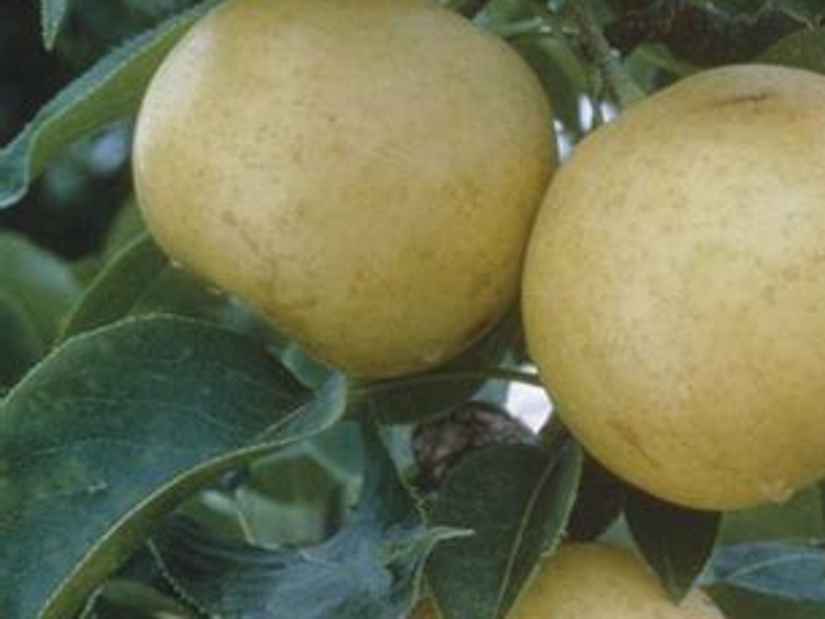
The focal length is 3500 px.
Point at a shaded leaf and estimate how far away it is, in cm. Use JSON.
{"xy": [315, 571], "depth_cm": 60.9}
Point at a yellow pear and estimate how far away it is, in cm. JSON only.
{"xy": [750, 285], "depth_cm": 57.8}
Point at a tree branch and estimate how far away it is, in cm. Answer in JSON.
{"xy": [756, 33], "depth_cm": 67.8}
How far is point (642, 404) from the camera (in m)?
0.584
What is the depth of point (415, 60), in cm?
61.3
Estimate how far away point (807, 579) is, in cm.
71.5
